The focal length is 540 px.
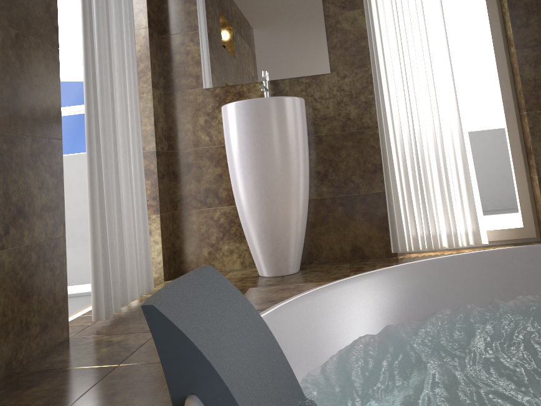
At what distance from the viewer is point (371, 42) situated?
298 cm

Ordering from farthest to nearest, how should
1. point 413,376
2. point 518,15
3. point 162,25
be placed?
point 162,25 → point 518,15 → point 413,376

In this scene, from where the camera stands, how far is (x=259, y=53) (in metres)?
3.11

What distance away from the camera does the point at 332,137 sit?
3.09m

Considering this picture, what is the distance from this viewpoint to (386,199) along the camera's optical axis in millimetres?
3022

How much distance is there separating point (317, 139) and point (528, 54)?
128cm

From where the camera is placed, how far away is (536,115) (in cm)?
292

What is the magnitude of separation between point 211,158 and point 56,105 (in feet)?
4.19

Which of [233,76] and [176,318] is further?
[233,76]

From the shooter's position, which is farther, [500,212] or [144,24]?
[500,212]

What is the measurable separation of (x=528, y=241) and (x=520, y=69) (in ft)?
3.17

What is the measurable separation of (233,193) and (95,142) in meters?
1.13

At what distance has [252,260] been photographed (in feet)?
10.5

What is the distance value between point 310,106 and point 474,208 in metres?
1.05

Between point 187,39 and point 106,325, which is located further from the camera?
point 187,39

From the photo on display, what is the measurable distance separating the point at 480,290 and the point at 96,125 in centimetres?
155

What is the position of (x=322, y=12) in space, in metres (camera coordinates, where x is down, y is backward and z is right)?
(-1.12, -3.05, 0.31)

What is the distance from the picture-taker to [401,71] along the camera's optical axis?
2966 mm

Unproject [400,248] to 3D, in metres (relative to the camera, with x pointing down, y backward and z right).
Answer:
(0.24, -3.01, 0.70)

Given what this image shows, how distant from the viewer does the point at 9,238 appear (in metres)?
1.73

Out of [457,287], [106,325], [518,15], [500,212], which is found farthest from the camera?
[500,212]

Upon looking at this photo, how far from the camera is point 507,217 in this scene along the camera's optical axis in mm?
4680

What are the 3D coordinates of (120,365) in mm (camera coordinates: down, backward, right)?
(458, -1693, -433)
